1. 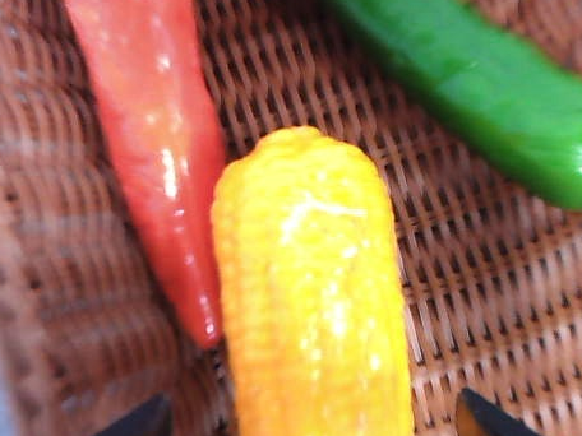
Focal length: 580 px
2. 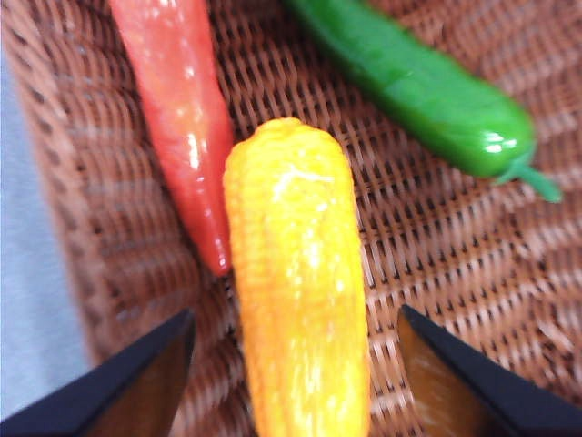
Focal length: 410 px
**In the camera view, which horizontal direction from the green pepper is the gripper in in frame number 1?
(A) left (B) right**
(A)

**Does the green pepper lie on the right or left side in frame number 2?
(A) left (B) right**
(B)

